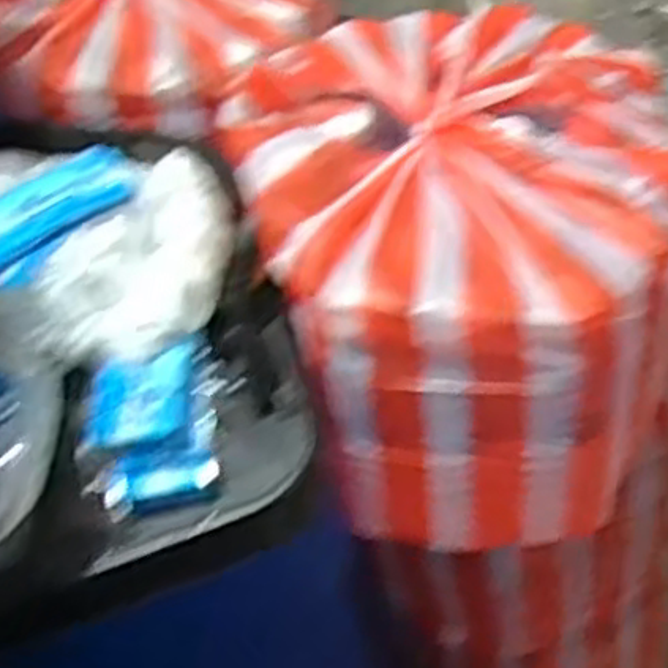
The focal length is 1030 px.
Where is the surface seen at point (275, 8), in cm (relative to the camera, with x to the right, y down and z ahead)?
(-4.6, -25.8, 81.2)

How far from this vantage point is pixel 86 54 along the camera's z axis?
0.792 meters

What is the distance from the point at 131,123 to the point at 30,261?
22.9 centimetres

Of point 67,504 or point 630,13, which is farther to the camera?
point 630,13

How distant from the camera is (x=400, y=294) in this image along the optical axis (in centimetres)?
59.2

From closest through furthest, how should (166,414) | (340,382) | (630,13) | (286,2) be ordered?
(166,414) → (340,382) → (286,2) → (630,13)

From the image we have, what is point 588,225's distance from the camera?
23.80 inches

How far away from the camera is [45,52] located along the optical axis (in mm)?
801

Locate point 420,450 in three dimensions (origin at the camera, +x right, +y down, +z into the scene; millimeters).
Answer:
(56, 73, 659)

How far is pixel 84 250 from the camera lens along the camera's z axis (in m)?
0.605

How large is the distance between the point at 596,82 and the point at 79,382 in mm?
367

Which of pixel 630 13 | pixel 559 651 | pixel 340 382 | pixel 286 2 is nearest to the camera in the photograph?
pixel 340 382

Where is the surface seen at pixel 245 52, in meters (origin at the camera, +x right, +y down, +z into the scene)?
(-0.067, -0.215, 0.788)

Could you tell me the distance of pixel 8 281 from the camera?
0.601 meters

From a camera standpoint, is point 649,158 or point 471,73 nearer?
point 649,158

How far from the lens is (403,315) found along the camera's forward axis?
1.925 feet

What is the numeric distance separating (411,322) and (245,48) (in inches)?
12.36

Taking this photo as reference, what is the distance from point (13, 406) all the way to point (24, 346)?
52 millimetres

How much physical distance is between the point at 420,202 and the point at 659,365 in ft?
0.651

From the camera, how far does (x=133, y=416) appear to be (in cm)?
57.0

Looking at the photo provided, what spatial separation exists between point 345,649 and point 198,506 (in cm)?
28.7

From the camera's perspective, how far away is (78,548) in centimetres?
57.6

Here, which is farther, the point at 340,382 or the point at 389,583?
the point at 389,583
